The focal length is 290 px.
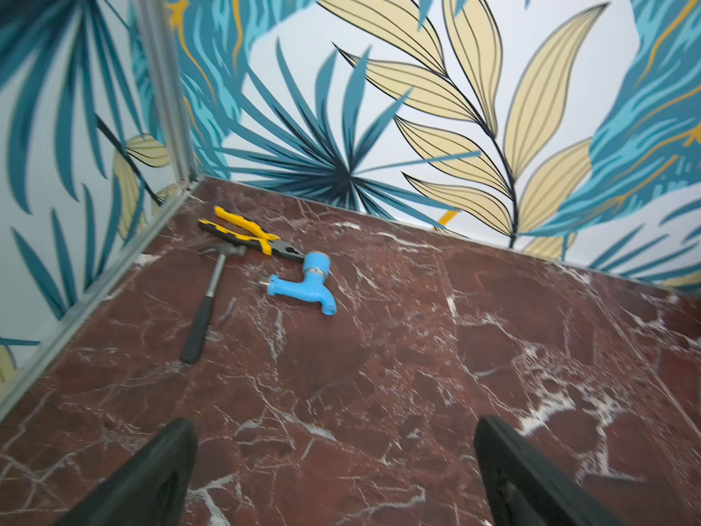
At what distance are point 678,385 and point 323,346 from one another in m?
0.524

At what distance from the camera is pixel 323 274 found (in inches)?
16.36

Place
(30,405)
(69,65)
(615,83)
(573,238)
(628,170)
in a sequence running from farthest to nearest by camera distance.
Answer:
(573,238) → (628,170) → (615,83) → (69,65) → (30,405)

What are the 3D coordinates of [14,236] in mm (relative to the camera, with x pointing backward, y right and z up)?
(-291, -355, 27)

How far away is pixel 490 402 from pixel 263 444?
0.894 ft

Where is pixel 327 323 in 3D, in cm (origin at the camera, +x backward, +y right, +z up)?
(-39.6, -3.2, -7.7)

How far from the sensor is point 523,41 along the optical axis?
405 millimetres

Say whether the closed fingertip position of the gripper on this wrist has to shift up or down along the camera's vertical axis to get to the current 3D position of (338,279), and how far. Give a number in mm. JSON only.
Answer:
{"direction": "up", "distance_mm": 26}

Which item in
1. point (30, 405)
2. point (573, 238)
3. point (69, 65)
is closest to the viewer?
point (30, 405)

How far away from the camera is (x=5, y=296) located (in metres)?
0.294

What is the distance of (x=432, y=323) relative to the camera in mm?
435

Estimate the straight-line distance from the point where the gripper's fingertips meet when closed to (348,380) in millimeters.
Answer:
270

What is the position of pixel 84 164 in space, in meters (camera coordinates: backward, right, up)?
(-0.357, -0.340, 0.117)

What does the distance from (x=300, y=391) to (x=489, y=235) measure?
0.473 m

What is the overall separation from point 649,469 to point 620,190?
39.5cm

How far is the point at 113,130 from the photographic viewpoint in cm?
39.4

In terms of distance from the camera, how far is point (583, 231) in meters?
0.586

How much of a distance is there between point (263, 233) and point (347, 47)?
0.282 m

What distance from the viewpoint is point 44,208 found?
317 millimetres

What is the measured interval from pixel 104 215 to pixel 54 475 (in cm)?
30.3

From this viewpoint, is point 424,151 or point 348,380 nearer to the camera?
point 348,380

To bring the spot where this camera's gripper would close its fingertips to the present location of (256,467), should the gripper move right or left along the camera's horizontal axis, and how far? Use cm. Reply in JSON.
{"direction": "left", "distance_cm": 8.6}

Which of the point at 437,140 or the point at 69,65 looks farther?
the point at 437,140

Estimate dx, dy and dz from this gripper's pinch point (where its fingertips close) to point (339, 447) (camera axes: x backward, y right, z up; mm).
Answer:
(-210, -7, -128)

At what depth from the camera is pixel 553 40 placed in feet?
1.320

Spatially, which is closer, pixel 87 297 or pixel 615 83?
pixel 87 297

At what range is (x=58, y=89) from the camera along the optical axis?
0.307 metres
